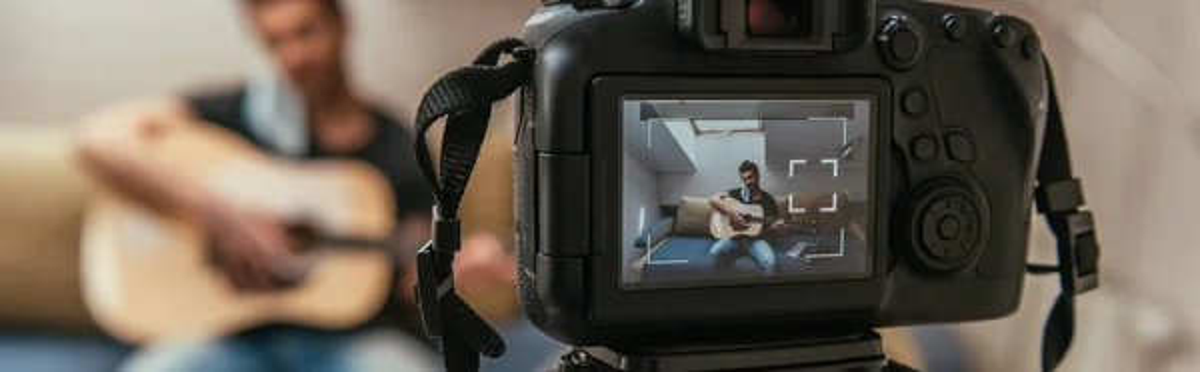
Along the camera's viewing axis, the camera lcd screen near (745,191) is 42 cm out.
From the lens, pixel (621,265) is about 41 cm away.
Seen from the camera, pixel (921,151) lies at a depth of 44 cm.
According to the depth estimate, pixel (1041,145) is 48 cm from the camera.
